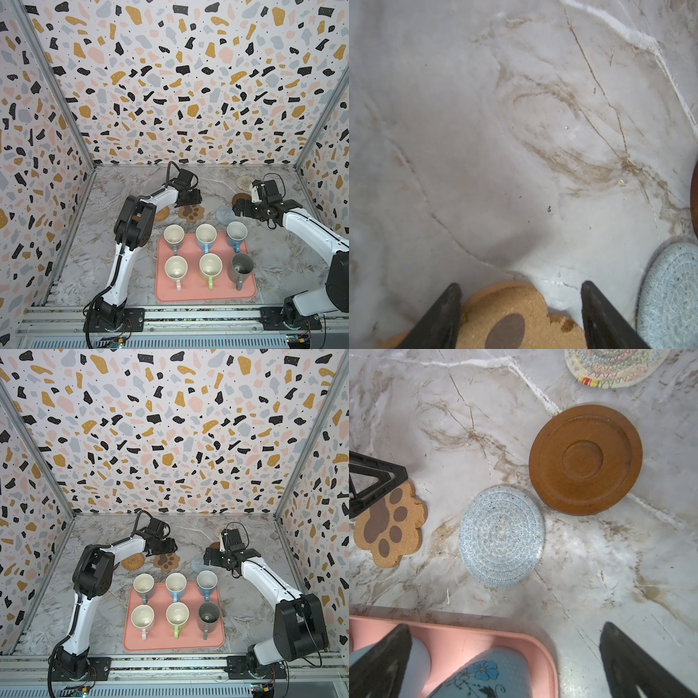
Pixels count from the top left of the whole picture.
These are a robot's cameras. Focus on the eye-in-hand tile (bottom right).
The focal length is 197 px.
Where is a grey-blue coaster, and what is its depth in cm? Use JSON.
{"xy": [501, 536], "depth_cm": 22.2}
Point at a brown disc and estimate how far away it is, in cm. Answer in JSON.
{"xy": [585, 459], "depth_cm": 20.4}
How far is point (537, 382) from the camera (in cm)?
23.7
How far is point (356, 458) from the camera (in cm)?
20.0
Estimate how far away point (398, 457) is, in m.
0.291
